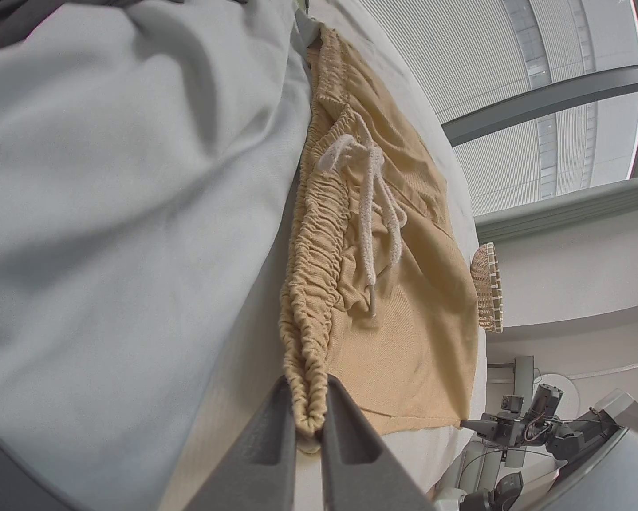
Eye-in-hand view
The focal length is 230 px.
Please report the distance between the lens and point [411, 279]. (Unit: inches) 8.3 inches.
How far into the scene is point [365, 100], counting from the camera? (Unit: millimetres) 170 millimetres.
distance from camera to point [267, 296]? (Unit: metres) 0.107 metres.
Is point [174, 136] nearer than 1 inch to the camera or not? No.
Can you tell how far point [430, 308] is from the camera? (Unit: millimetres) 236 millimetres.
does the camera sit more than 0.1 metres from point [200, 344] No.
